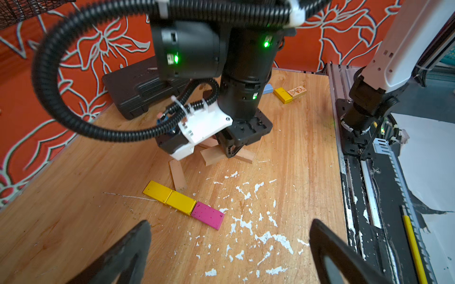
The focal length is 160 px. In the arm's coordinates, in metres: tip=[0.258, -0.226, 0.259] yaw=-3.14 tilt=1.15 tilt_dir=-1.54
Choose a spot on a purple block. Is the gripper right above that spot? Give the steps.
Purple block: pixel (204, 213)
Where the gripper would land: (239, 259)
Gap right in the image ≈ -0.067 m
Gap up in the image ≈ 0.069 m
Image right, in the arm's axes = (cos(yaw), sin(yaw)) = (cos(-3.14), sin(-3.14)) = (-1.000, -0.002)
Image up, in the arm's axes = (-sin(yaw), cos(yaw)) = (0.002, -1.000)
Move = gap right * image right + gap up * image up = -0.067 * (-1.000, -0.002) + 0.069 * (0.002, -1.000) = (0.067, -0.069) m
Target = tip + move = (0.258, -0.226) + (0.067, -0.069) = (0.325, -0.295) m
Length of the move = sqrt(0.067^2 + (-0.069)^2) = 0.096 m
Lined up (within 0.02 m)? 0.096 >= 0.02, so no
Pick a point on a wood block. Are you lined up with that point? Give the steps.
Wood block: pixel (184, 203)
Where the gripper would land: (239, 259)
Gap right in the image ≈ -0.112 m
Gap up in the image ≈ 0.087 m
Image right, in the arm's axes = (cos(yaw), sin(yaw)) = (cos(-3.14), sin(-3.14)) = (-1.000, -0.002)
Image up, in the arm's axes = (-sin(yaw), cos(yaw)) = (0.002, -1.000)
Move = gap right * image right + gap up * image up = -0.112 * (-1.000, -0.002) + 0.087 * (0.002, -1.000) = (0.112, -0.087) m
Target = tip + move = (0.258, -0.226) + (0.112, -0.087) = (0.370, -0.313) m
Length of the move = sqrt(0.112^2 + (-0.087)^2) = 0.142 m
Lined up (within 0.02 m)? 0.142 >= 0.02, so no
